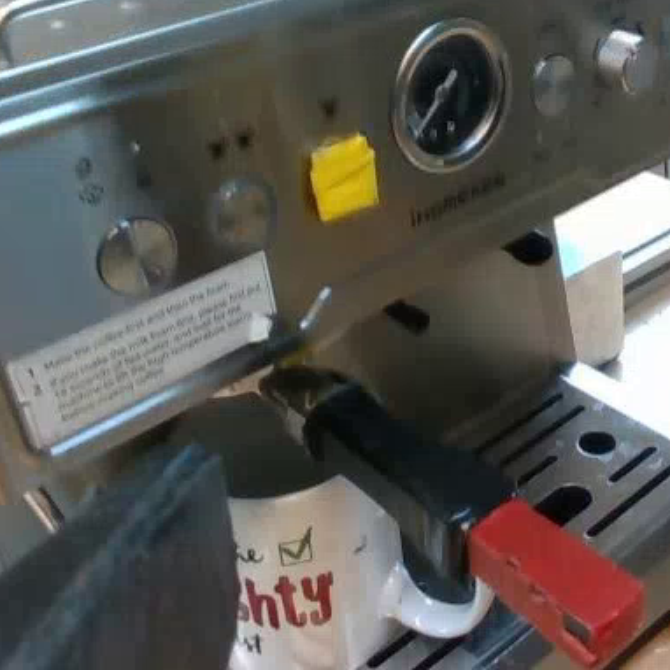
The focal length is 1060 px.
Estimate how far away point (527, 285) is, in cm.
53.7
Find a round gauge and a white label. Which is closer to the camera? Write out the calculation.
Round gauge: pixel (449, 90), depth ~ 31.6 cm
White label: pixel (107, 367), depth ~ 26.5 cm
Comparison: 26.5 < 31.6
Answer: white label
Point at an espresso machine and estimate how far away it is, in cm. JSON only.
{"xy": [235, 139], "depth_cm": 26.9}
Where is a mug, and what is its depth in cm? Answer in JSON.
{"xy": [328, 590], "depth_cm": 38.9}
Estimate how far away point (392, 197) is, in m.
0.313
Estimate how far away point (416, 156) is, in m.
0.315
